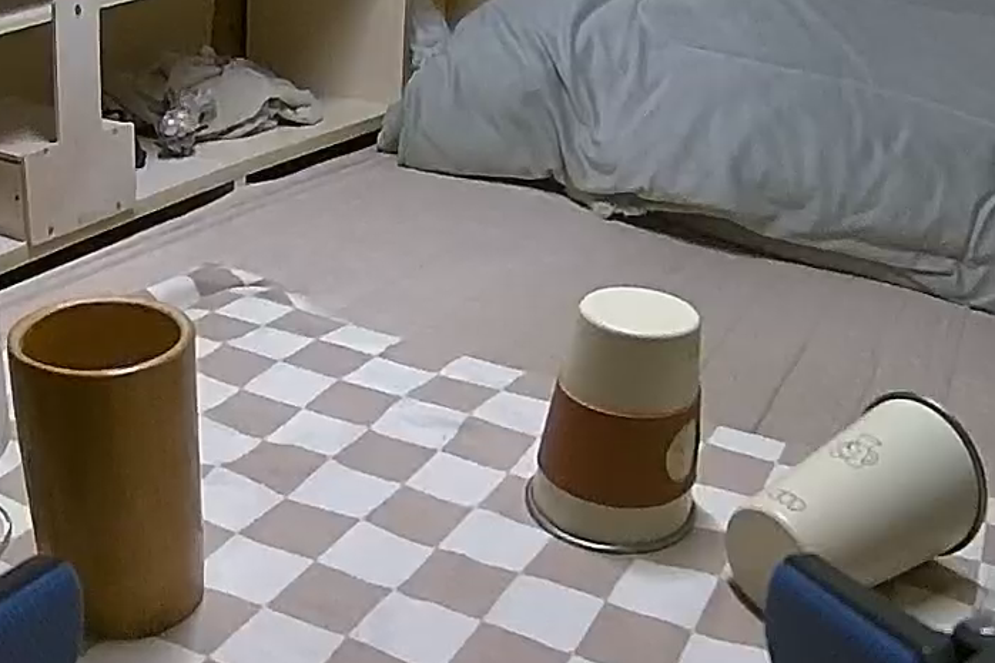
Along the viewing direction, how far away is the white paper cup at pixel x=888, y=498? 41.9 centimeters
At what distance from the camera does the brown wooden cup at pixel x=136, y=389 appear? 36.0 centimeters
What's the as-the-crow-flies distance from the white paper cup at pixel x=888, y=498 to the brown wooden cup at pixel x=136, y=389? 30.7 centimeters
Give the true size of the brown wooden cup at pixel x=136, y=389 along its longest axis. 13.4 centimeters
